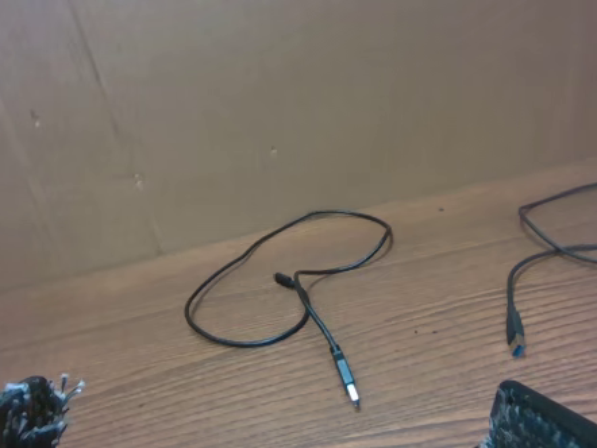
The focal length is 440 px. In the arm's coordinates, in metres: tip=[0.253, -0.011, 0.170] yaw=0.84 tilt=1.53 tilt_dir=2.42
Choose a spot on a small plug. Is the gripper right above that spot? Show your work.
Small plug: at (345, 371)
Going straight down, the gripper lands: below the image
Offset right in the image ≈ 0.010 m
Offset up in the image ≈ 0.188 m
Image right, in the arm's axes = (cos(yaw), sin(yaw)) = (cos(0.84), sin(0.84)) = (0.667, 0.745)
Image up, in the arm's axes = (-sin(yaw), cos(yaw)) = (-0.745, 0.667)
Move = offset right × image right + offset up × image up = 0.010 × (0.667, 0.745) + 0.188 × (-0.745, 0.667) = (-0.133, 0.133) m
Goal = tip + move = (0.253, -0.011) + (-0.133, 0.133) = (0.120, 0.122) m
Length of the move = √((-0.133)² + 0.133²) = 0.188 m
Lined up (within 0.02 m)? 0.188 ≥ 0.02, so no
